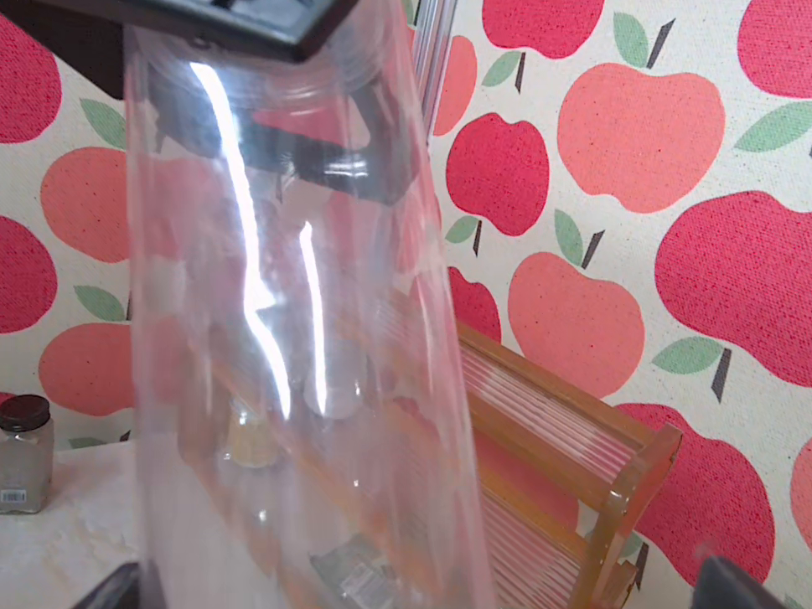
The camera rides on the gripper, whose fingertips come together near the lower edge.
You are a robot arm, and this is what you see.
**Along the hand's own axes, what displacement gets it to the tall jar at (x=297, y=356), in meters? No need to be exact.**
The fingertips will meet the tall jar at (x=297, y=356) after a gripper-frame move of 0.02 meters left, 0.04 meters up and 0.01 meters forward.

